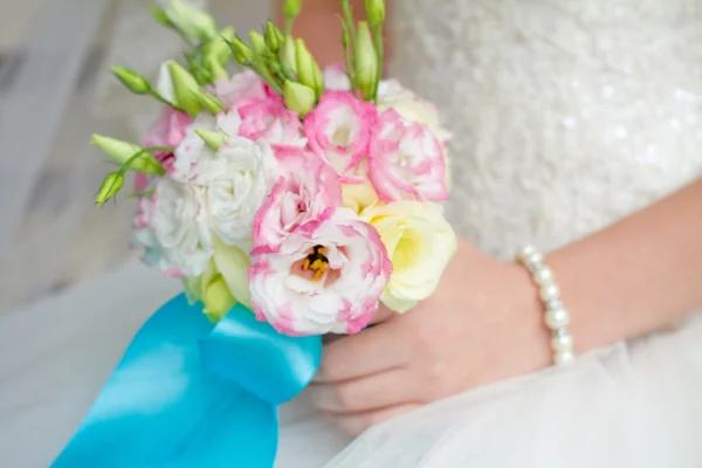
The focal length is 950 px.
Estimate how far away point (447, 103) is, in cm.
68.1
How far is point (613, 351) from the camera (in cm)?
55.7
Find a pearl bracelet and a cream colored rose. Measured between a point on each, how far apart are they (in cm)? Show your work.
Pearl bracelet: at (550, 304), depth ≈ 55.0 cm
Cream colored rose: at (412, 249), depth ≈ 46.3 cm
Difference in the image plane ≈ 9.1 cm
Depth difference = 55.0 - 46.3 = 8.7 cm
Straight-line distance = √(difference in the image plane² + depth difference²) = √(9.1² + 8.7²) = 12.6 cm
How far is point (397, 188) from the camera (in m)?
0.46
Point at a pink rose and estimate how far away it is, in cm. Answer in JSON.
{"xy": [321, 276], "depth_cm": 44.5}
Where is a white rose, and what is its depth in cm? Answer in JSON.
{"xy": [239, 187], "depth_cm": 44.6}
